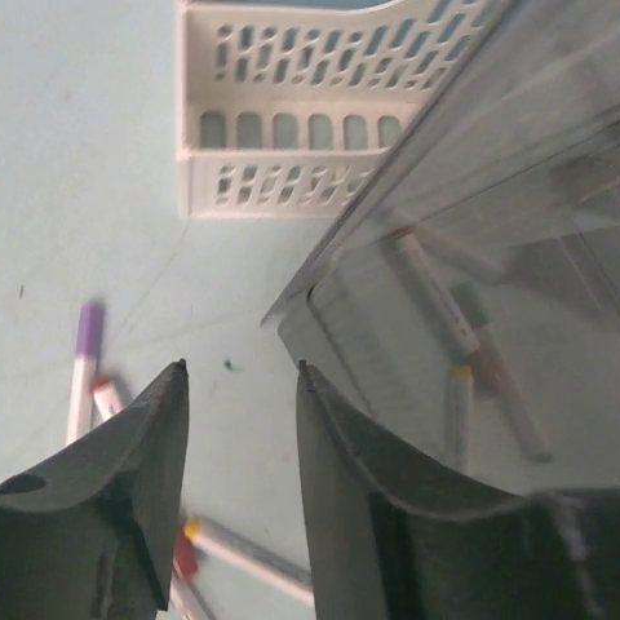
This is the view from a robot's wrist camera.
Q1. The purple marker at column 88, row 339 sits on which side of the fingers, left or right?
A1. left

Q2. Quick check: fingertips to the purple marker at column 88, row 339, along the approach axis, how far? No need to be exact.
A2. 11 centimeters

